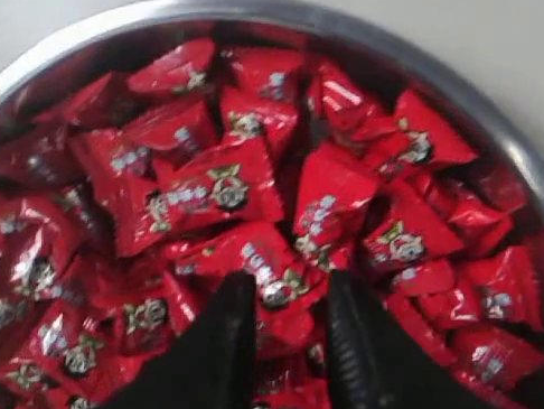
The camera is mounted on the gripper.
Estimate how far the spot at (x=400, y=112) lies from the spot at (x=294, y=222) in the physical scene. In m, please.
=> 0.050 metres.
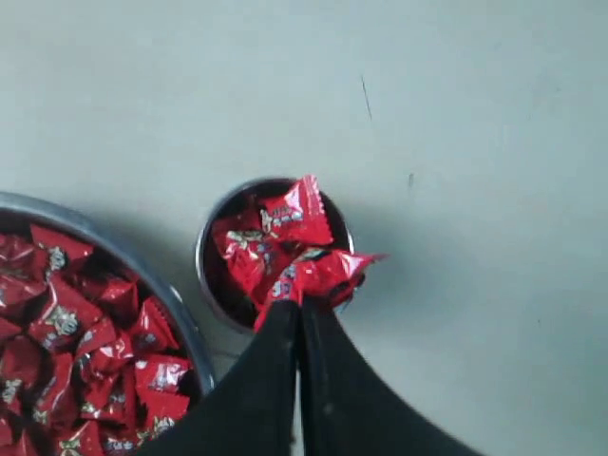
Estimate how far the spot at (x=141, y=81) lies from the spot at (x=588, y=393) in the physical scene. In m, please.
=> 0.330 metres.
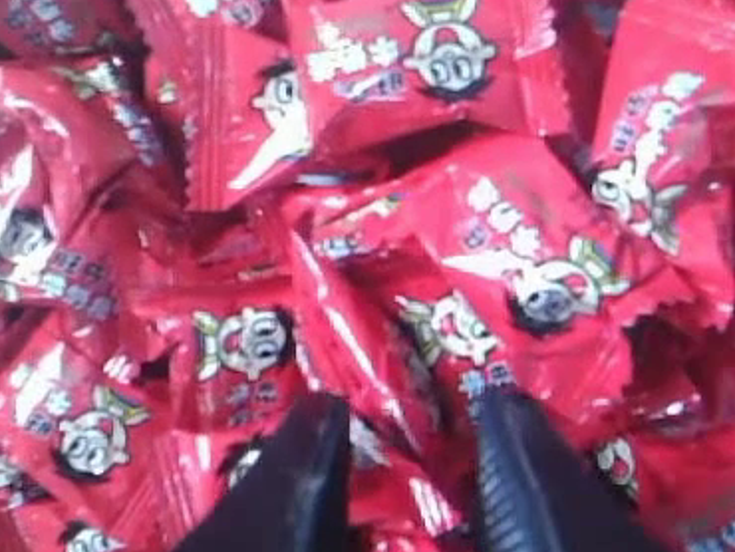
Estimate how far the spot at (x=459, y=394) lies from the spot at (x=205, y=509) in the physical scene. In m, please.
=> 0.043 metres.
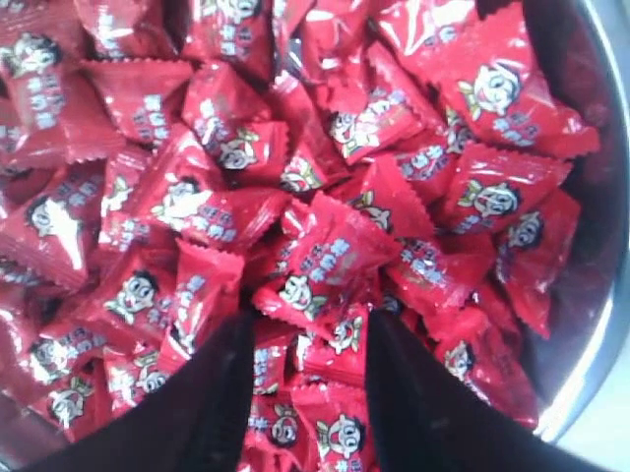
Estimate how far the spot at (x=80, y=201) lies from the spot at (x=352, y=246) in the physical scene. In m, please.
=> 0.085 metres.
